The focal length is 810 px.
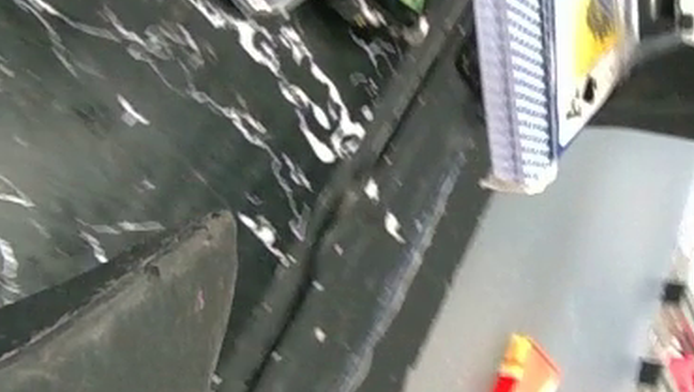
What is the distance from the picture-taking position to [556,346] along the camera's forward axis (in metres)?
0.744

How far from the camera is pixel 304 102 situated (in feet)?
1.597

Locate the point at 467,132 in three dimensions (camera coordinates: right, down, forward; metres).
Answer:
(0.094, -0.049, 0.615)

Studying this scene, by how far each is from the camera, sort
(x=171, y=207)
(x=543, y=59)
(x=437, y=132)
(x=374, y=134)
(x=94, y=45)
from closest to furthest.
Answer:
1. (x=543, y=59)
2. (x=94, y=45)
3. (x=171, y=207)
4. (x=374, y=134)
5. (x=437, y=132)

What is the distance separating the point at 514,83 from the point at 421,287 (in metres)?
0.390

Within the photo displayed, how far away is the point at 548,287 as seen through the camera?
72.9 cm

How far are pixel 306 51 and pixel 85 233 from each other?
0.166 m

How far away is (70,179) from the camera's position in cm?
38.4

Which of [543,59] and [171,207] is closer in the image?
[543,59]

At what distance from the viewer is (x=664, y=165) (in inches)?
36.55

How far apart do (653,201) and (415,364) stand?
1.529 feet

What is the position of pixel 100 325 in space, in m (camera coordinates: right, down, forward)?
(-0.029, 0.015, 0.103)

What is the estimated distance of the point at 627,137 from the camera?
84.5 centimetres

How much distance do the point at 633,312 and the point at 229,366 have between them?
0.568 metres

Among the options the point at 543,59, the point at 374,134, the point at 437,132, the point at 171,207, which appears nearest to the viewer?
the point at 543,59

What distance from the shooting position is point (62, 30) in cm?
37.4

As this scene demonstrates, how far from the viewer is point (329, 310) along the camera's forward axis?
20.45 inches

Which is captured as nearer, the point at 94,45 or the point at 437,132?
the point at 94,45

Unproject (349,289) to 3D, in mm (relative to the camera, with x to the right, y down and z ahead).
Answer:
(4, 59, 531)

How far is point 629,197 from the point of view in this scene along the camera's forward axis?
33.62 inches

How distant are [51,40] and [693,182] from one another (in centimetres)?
86.5

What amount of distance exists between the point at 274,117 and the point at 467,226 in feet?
0.696
